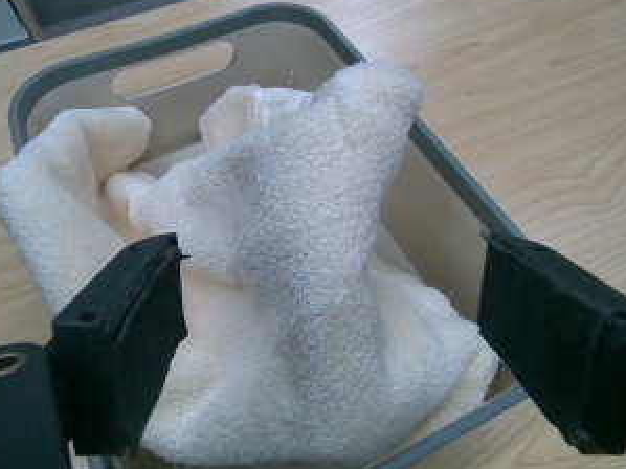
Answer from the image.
Input: In this picture, how far from the camera is the grey plastic bin seen at (459, 183), in centimetres? Answer in a sentence.
Output: The grey plastic bin seen at (459, 183) sits about 22.7 cm away.
Input: What is the depth value of pixel (480, 15), in centimetres? Tell me briefly.
Output: About 44.3 cm from the camera.
Input: Is the cream towel seen at (281, 269) further away from the camera than pixel (400, 130)? (yes/no)
Output: no
Input: Tell me which of pixel (576, 34) and pixel (34, 26) is more distant from the lens. Answer in a sentence.
Output: The farther one is pixel (34, 26).
Input: From this vantage point, how far off is pixel (501, 463), in centimetres? Tell me briefly.
Output: 23.8 cm.
Input: Pixel (620, 199) and pixel (99, 323): which one is nearer to the camera? Answer in a sentence.
Output: The closer one is pixel (99, 323).
Input: distance from the cream towel seen at (281, 269) to pixel (620, 199), in centimetres? Tell me briefly.
Output: Just about 29.8 cm.
